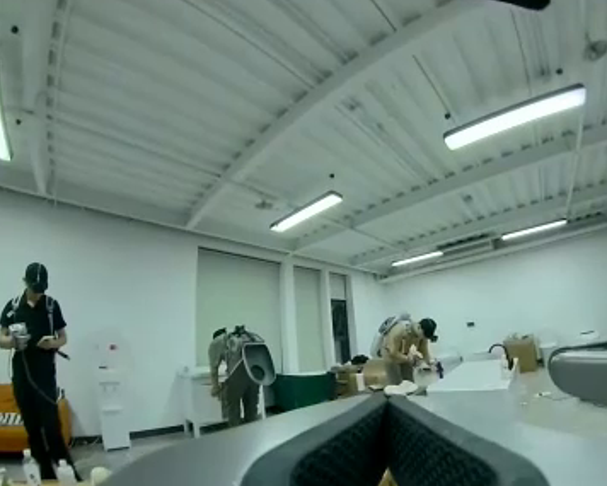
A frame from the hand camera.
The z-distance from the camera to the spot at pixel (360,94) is 182.6cm.
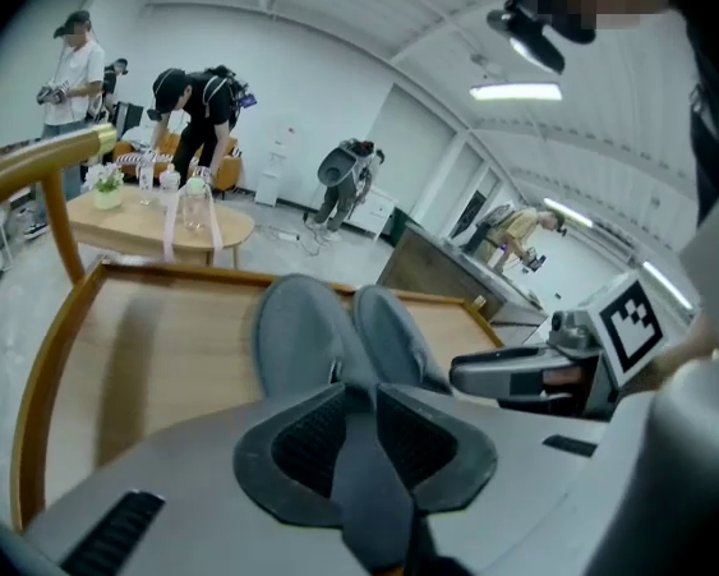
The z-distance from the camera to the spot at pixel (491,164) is 325.5cm.
